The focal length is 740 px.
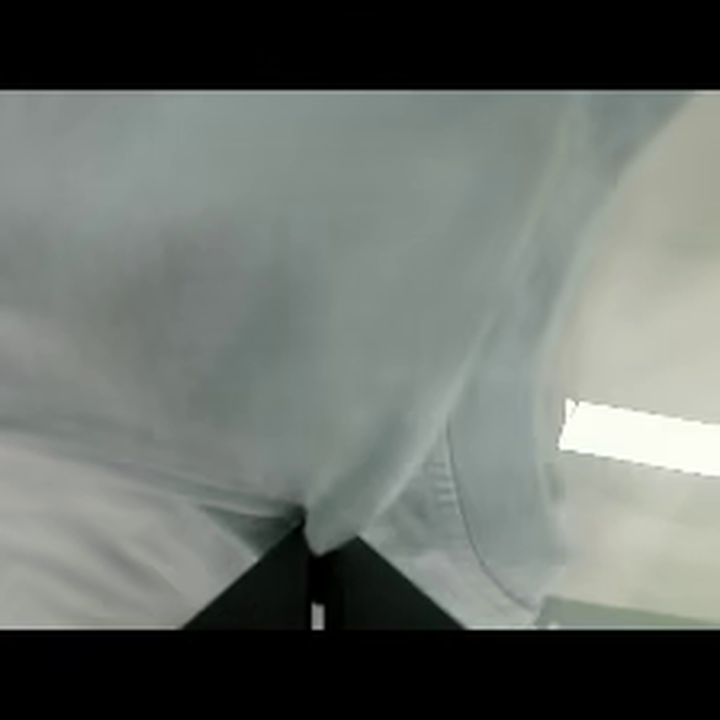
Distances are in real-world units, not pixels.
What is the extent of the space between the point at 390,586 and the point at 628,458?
0.086 m

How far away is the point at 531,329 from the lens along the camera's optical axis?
0.585 feet

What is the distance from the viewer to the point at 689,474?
7.73 inches

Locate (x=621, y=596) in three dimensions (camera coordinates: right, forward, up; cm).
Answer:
(9.8, 23.5, -6.2)

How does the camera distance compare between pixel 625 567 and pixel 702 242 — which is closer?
pixel 702 242

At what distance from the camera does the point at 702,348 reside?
171mm

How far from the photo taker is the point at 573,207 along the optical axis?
0.156 metres

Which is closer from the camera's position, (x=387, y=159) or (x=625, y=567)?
(x=387, y=159)

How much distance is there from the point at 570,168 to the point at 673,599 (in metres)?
0.149

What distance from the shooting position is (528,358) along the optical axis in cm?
18.4

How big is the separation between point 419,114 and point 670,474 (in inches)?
4.67

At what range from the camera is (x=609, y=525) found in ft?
0.705

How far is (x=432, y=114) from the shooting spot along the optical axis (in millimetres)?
146

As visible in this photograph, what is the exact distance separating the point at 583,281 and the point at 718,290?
0.092ft

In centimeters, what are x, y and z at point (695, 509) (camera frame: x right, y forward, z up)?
(10.6, 20.4, -3.0)

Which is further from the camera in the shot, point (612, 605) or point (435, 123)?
point (612, 605)

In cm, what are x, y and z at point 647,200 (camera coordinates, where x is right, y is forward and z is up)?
(6.9, 15.1, 4.1)

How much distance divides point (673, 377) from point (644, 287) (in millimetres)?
28

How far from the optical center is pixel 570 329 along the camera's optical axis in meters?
0.175

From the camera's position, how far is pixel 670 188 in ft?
0.488

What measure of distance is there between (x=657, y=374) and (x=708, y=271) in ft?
0.096
